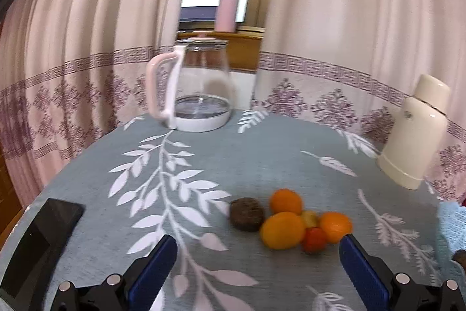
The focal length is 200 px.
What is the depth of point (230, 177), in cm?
28.3
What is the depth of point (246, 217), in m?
0.209
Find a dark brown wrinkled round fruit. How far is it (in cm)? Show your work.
Pixel: (246, 211)
Edges: (229, 214), (264, 214)
Size in pixels = 264 - 229 = 35 px
Real size: about 3.8 cm
Distance = focal length * real size / size in pixels = 200 * 3.8 / 35 = 21.7 cm
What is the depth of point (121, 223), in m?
0.185
